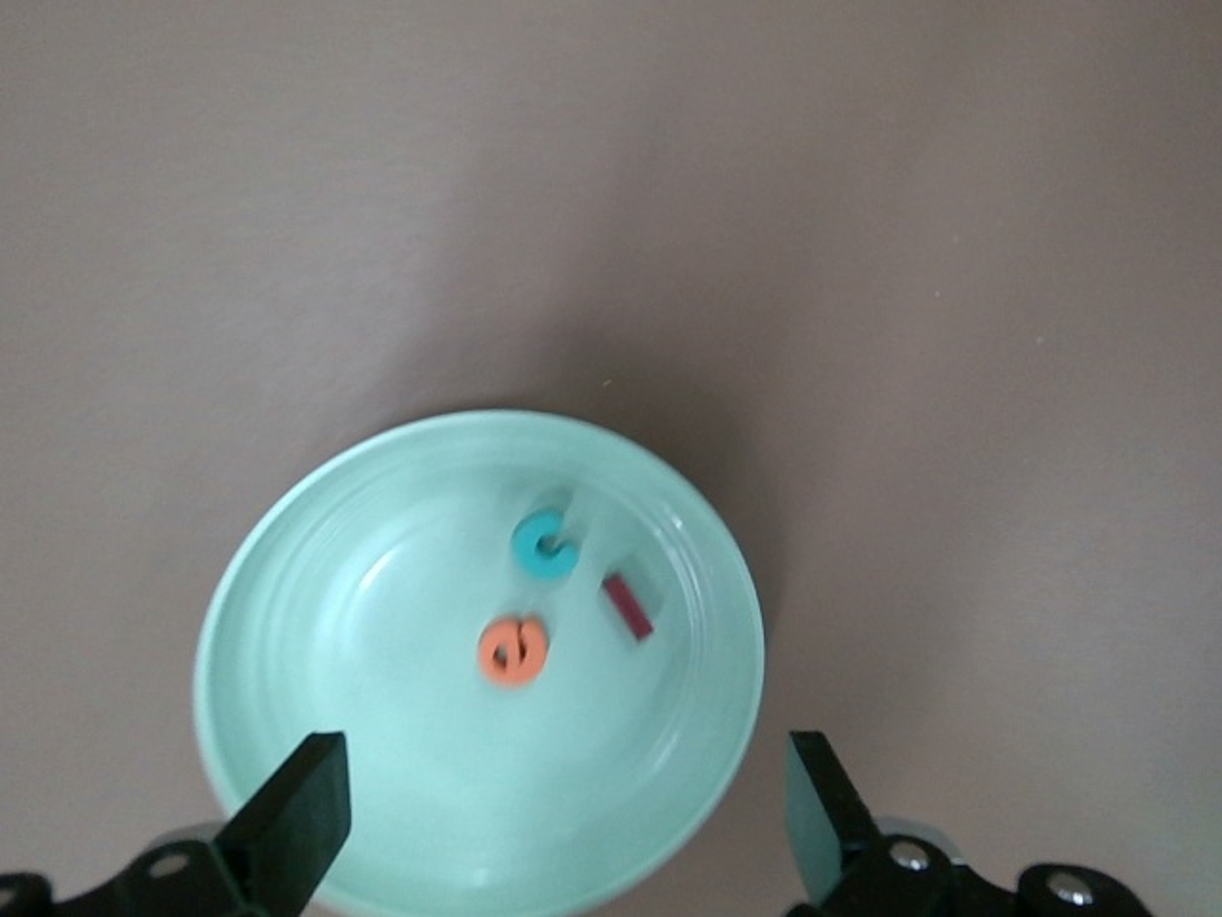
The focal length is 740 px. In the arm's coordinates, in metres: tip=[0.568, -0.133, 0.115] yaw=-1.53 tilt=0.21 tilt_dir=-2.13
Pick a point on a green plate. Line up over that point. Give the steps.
Green plate: at (285, 554)
Spot straight below the gripper: (533, 571)
Offset right in the image ≈ -0.084 m
Offset up in the image ≈ 0.014 m
Image right, in the arm's axes = (cos(yaw), sin(yaw)) = (cos(-1.53), sin(-1.53)) = (0.041, -0.999)
Image up, in the arm's axes = (-sin(yaw), cos(yaw)) = (0.999, 0.041)
Move = offset right × image right + offset up × image up = -0.084 × (0.041, -0.999) + 0.014 × (0.999, 0.041) = (0.011, 0.084) m
Target = tip + move = (0.568, -0.133) + (0.011, 0.084) = (0.579, -0.049) m
Length of the move = √(0.011² + 0.084²) = 0.085 m
Lined up to begin with (within 0.02 m)? 0.085 ≥ 0.02, so no
